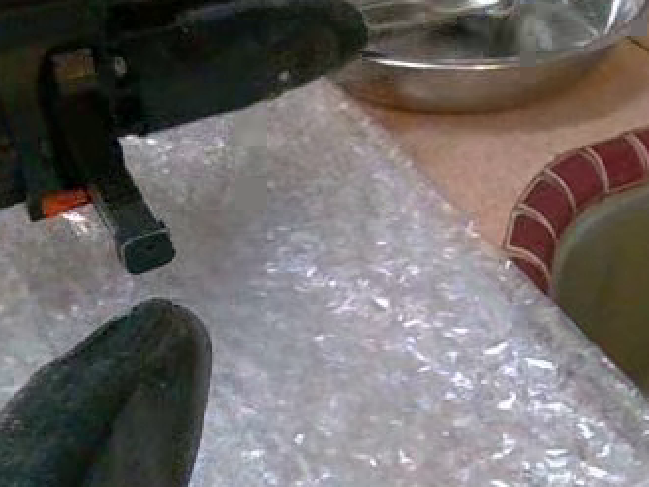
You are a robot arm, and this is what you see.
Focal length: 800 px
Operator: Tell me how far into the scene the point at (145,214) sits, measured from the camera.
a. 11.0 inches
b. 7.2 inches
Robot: b.
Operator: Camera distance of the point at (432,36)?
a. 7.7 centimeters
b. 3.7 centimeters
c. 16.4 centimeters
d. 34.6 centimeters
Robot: d.
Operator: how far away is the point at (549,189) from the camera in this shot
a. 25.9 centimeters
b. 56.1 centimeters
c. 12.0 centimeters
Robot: a.
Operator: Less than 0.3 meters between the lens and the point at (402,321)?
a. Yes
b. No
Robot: a.
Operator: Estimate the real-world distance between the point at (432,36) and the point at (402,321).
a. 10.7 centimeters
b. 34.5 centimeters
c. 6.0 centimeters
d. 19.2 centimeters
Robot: d.
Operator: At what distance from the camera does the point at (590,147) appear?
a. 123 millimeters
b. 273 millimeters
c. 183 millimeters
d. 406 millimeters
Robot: b.
